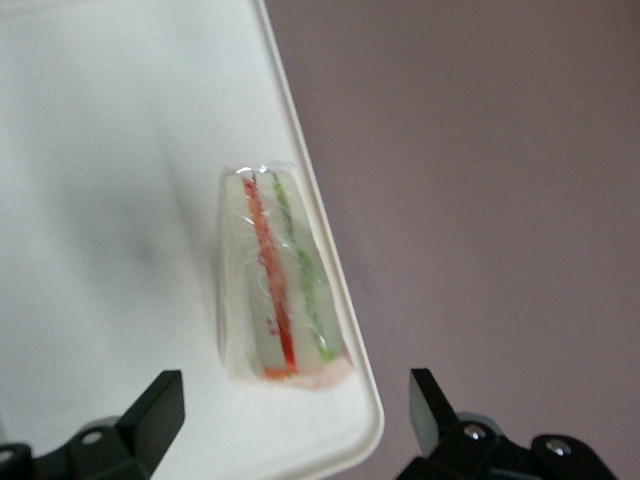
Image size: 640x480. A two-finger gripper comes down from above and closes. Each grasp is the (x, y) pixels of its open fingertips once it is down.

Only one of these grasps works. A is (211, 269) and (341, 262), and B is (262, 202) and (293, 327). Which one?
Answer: A

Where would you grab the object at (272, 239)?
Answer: [[222, 286], [336, 275]]

